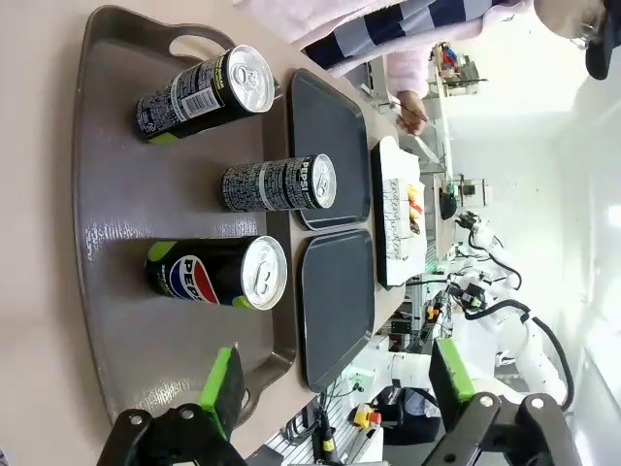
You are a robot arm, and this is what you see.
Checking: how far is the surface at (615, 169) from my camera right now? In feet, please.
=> 9 ft.
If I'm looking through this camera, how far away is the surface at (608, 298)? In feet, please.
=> 10 ft.
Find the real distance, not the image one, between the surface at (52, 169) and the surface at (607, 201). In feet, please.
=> 14 ft.
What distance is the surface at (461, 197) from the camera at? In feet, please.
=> 8 ft.
